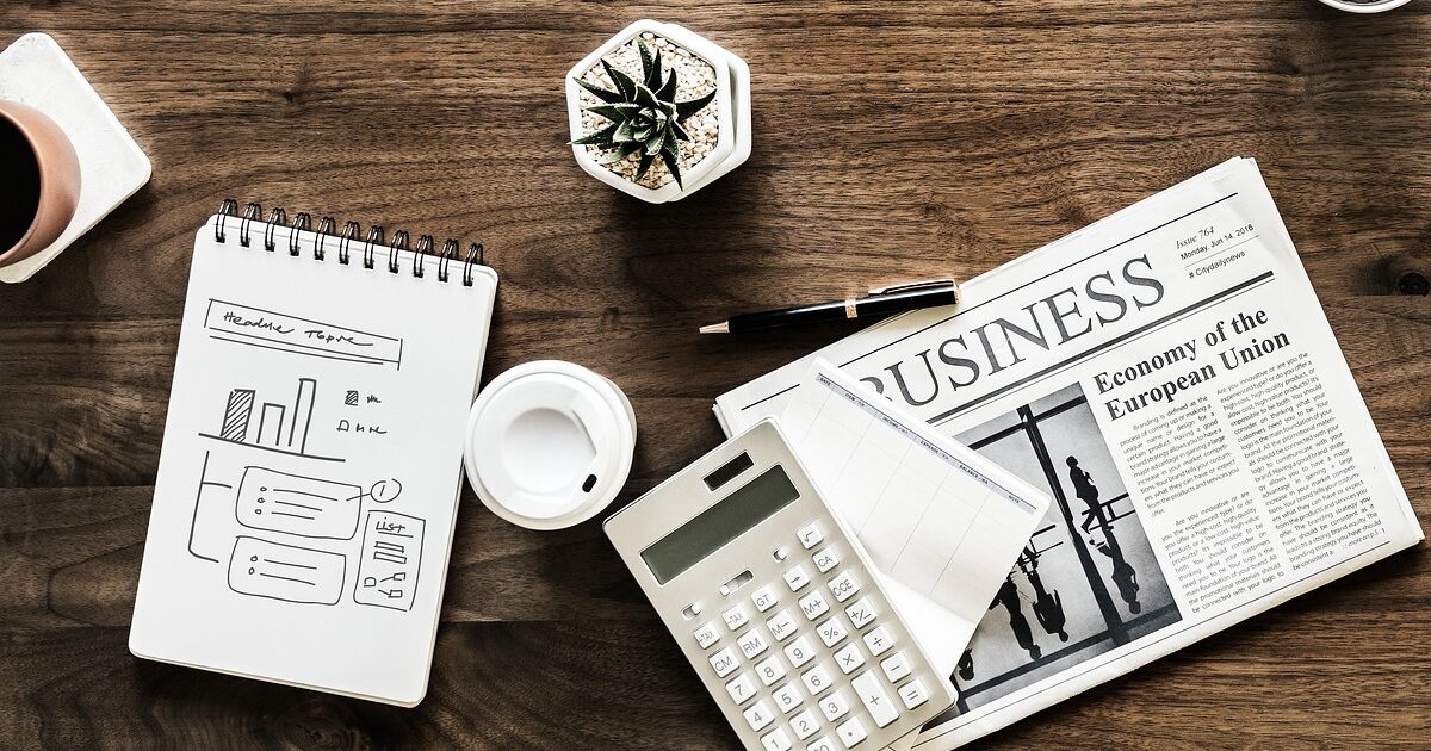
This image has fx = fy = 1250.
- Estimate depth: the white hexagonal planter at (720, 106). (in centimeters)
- about 59 cm
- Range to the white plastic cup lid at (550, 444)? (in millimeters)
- about 614 mm
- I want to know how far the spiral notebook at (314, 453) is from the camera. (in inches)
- about 26 in
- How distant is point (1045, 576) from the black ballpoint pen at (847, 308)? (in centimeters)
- about 17 cm
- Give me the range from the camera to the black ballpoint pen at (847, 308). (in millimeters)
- about 637 mm
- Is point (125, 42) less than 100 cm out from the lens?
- yes
